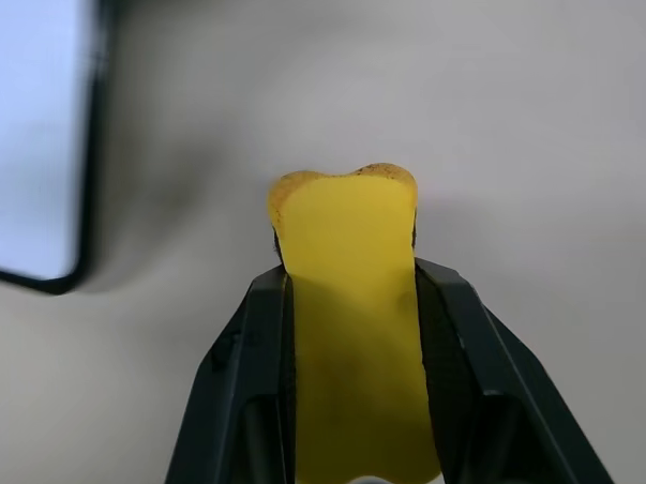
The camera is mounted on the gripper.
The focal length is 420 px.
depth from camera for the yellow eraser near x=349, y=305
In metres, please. The yellow eraser near x=349, y=305 sits about 0.088 meters away.
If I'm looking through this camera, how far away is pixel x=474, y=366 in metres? 0.065 meters.
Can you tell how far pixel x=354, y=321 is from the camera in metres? Close to 0.088 meters.
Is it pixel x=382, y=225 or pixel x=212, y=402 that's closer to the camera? Pixel x=212, y=402, by the look of it.
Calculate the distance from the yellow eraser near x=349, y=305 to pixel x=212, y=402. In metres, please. Estimated: 0.036 meters.
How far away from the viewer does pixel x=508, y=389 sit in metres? 0.063 meters from the camera.
